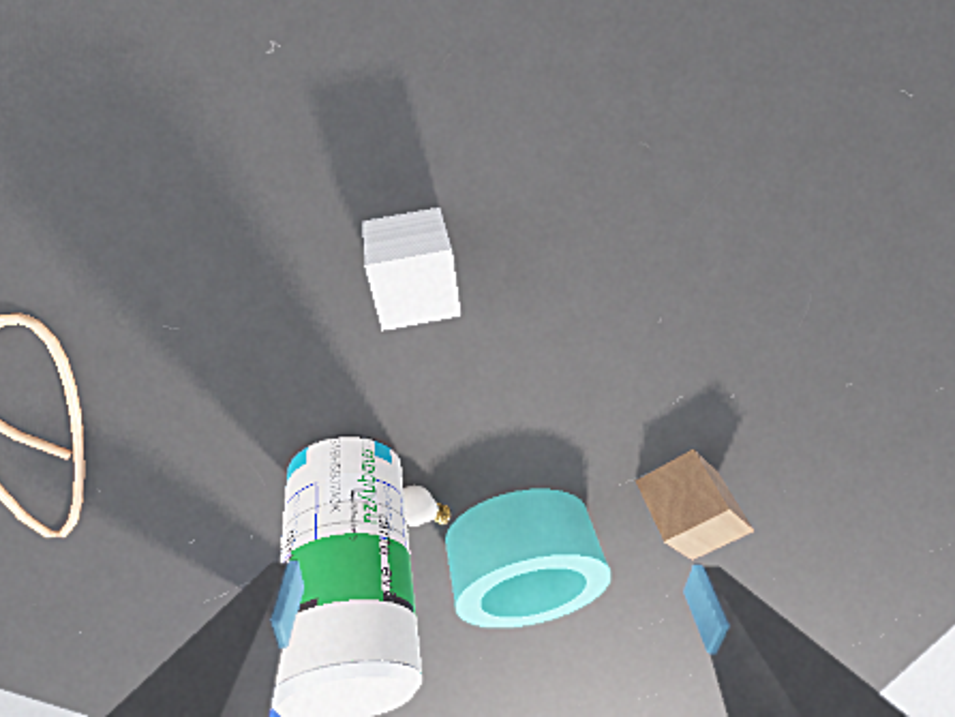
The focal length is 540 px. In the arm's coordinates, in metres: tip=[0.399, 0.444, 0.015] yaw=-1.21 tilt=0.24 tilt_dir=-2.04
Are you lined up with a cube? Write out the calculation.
Cube: at (410, 268)
Where the gripper would land: (433, 293)
Gap right in the picture ≈ -0.009 m
Gap up in the picture ≈ 0.013 m
Picture right, in the arm's axes = (cos(yaw), sin(yaw)) = (cos(-1.21), sin(-1.21)) = (0.353, -0.936)
Picture up, in the arm's axes = (-sin(yaw), cos(yaw)) = (0.936, 0.353)
Move = gap right × picture right + gap up × picture up = -0.009 × (0.353, -0.936) + 0.013 × (0.936, 0.353) = (0.009, 0.013) m
New position = tip + move = (0.399, 0.444) + (0.009, 0.013) = (0.408, 0.457) m
Distance to move = √(0.009² + 0.013²) = 0.016 m
Lined up (within 0.02 m)? 0.016 < 0.02, so yes
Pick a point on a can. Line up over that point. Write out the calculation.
Can: at (347, 583)
Where the gripper would land: (433, 293)
Gap right in the picture ≈ -0.048 m
Gap up in the picture ≈ -0.116 m
Picture right, in the arm's axes = (cos(yaw), sin(yaw)) = (cos(-1.21), sin(-1.21)) = (0.353, -0.936)
Picture up, in the arm's axes = (-sin(yaw), cos(yaw)) = (0.936, 0.353)
Move = gap right × picture right + gap up × picture up = -0.048 × (0.353, -0.936) + (-0.116) × (0.936, 0.353) = (-0.126, 0.004) m
New position = tip + move = (0.399, 0.444) + (-0.126, 0.004) = (0.273, 0.448) m
Distance to move = √((-0.126)² + 0.004²) = 0.126 m
Lined up before moving (within 0.02 m)? 0.126 ≥ 0.02, so no
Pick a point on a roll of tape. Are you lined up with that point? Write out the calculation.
Roll of tape: at (519, 546)
Where the gripper would land: (433, 293)
Gap right in the picture ≈ 0.050 m
Gap up in the picture ≈ -0.204 m
Picture right, in the arm's axes = (cos(yaw), sin(yaw)) = (cos(-1.21), sin(-1.21)) = (0.353, -0.936)
Picture up, in the arm's axes = (-sin(yaw), cos(yaw)) = (0.936, 0.353)
Move = gap right × picture right + gap up × picture up = 0.050 × (0.353, -0.936) + (-0.204) × (0.936, 0.353) = (-0.173, -0.119) m
New position = tip + move = (0.399, 0.444) + (-0.173, -0.119) = (0.226, 0.325) m
Distance to move = √((-0.173)² + (-0.119)²) = 0.210 m
Lined up (within 0.02 m)? 0.210 ≥ 0.02, so no
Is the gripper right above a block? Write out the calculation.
Block: at (692, 506)
Where the gripper would land: (433, 293)
Gap right in the picture ≈ 0.167 m
Gap up in the picture ≈ -0.192 m
Picture right, in the arm's axes = (cos(yaw), sin(yaw)) = (cos(-1.21), sin(-1.21)) = (0.353, -0.936)
Picture up, in the arm's axes = (-sin(yaw), cos(yaw)) = (0.936, 0.353)
Move = gap right × picture right + gap up × picture up = 0.167 × (0.353, -0.936) + (-0.192) × (0.936, 0.353) = (-0.121, -0.224) m
New position = tip + move = (0.399, 0.444) + (-0.121, -0.224) = (0.278, 0.220) m
Distance to move = √((-0.121)² + (-0.224)²) = 0.255 m
Lined up (within 0.02 m)? 0.255 ≥ 0.02, so no
